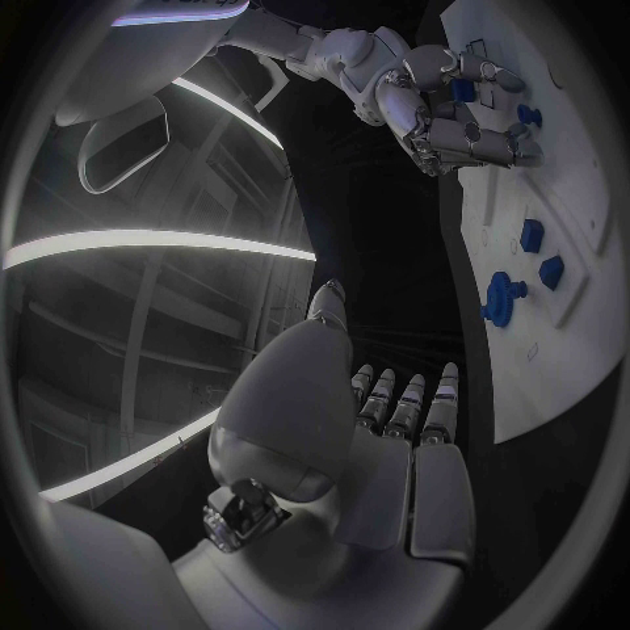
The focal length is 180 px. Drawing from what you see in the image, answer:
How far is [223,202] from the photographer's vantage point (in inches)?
83.03

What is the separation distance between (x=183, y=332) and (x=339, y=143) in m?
2.629

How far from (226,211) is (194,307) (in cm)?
116.2

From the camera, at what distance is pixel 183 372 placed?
6.939 ft

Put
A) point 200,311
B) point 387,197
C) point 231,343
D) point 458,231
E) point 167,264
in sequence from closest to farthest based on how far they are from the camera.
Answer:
point 458,231 < point 387,197 < point 167,264 < point 200,311 < point 231,343

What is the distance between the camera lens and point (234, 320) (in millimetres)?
2696

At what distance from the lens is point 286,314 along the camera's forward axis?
127.42 inches

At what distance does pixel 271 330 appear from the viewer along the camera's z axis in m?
3.136

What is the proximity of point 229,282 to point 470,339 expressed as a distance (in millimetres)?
2920

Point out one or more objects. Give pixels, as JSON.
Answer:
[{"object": "board", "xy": [583, 197]}]

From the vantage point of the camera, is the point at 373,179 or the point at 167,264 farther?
the point at 167,264

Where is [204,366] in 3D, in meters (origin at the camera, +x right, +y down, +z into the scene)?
(-1.681, 0.622, 2.267)

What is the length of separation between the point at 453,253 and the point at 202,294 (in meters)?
2.788

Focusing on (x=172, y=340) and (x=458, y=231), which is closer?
(x=458, y=231)

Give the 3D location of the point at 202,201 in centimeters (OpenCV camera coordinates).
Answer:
(-148.7, -117.3, 183.6)

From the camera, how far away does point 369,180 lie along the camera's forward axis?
1093mm

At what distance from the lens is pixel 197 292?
2198 mm

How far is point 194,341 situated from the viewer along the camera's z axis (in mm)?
2273
